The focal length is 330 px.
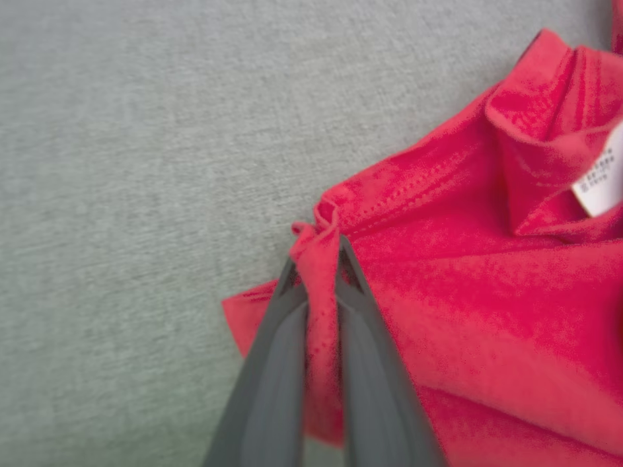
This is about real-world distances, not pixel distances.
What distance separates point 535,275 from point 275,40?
0.126 m

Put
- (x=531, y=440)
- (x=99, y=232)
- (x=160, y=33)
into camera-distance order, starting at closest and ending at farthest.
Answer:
(x=531, y=440) → (x=99, y=232) → (x=160, y=33)

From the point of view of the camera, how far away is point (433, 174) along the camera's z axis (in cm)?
9.5

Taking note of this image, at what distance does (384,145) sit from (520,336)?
72 millimetres

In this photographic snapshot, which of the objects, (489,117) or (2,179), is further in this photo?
(2,179)

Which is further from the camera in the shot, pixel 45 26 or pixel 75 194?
pixel 45 26

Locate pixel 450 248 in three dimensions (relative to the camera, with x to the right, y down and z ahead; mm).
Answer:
(42, 5, 97)

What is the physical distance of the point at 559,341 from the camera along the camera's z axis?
0.279ft

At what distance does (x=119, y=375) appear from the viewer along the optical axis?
0.094 meters

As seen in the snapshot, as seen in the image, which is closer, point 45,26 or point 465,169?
point 465,169

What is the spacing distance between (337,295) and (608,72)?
110mm

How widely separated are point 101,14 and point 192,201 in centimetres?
10.5

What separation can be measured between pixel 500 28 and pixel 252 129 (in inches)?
4.58

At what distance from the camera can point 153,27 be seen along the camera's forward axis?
0.134 meters

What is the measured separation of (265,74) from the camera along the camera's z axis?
0.123 metres

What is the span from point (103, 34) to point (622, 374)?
0.217 m

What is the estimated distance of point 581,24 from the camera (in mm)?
132

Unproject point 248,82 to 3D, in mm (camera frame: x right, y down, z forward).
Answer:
(-24, -58, 122)

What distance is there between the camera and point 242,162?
0.367 feet

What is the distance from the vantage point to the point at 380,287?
9.1cm

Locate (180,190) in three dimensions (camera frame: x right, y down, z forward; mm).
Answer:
(-43, -14, 109)

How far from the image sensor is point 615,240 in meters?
0.089

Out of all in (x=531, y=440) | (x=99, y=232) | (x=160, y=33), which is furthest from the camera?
(x=160, y=33)
